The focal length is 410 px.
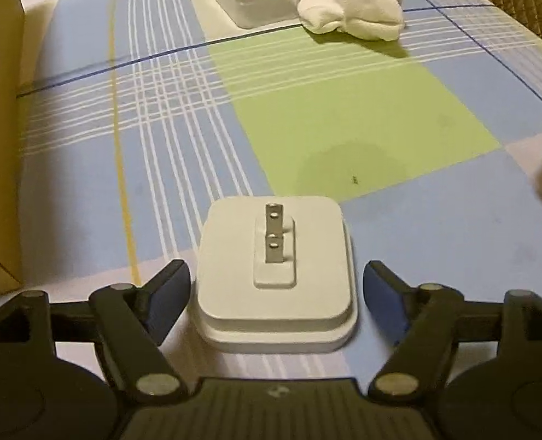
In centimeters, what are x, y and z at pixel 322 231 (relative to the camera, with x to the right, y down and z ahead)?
(1.9, 0.4, 15.3)

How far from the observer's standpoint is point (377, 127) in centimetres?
23.4

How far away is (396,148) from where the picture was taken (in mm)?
223

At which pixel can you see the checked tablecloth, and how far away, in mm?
(343, 106), 245 mm

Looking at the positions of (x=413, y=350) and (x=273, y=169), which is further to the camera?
(x=273, y=169)

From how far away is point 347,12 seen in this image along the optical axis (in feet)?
0.870

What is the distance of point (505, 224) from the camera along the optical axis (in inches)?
7.49

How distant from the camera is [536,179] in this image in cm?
20.7

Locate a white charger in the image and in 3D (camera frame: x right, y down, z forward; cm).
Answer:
(275, 275), at (0.1, 1.9, 14.1)

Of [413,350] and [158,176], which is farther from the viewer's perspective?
[158,176]

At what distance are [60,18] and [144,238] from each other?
28.3cm

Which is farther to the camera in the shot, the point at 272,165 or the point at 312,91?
the point at 312,91

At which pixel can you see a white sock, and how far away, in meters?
(352, 4), 0.259 meters

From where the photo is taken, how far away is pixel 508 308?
0.270ft

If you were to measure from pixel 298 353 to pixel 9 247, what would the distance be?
5.68 inches

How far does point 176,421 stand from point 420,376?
0.135 feet

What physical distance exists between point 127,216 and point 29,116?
0.423 ft

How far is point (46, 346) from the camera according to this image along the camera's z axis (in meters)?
0.070

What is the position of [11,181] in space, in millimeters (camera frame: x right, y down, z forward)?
(-151, -18, 202)

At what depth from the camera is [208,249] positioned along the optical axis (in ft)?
0.493
